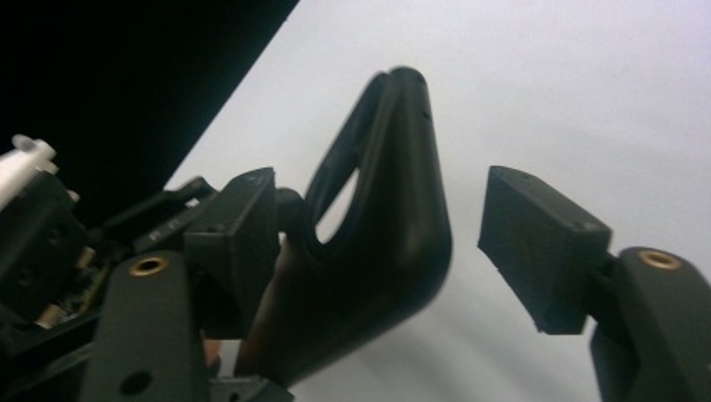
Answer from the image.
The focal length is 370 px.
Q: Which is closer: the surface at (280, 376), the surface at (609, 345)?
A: the surface at (609, 345)
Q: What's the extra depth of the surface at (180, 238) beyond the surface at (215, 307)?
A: ~0.09 m
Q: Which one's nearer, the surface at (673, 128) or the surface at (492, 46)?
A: the surface at (673, 128)
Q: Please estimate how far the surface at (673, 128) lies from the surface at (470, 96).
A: ~0.12 m
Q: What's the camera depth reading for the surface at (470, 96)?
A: ~0.26 m
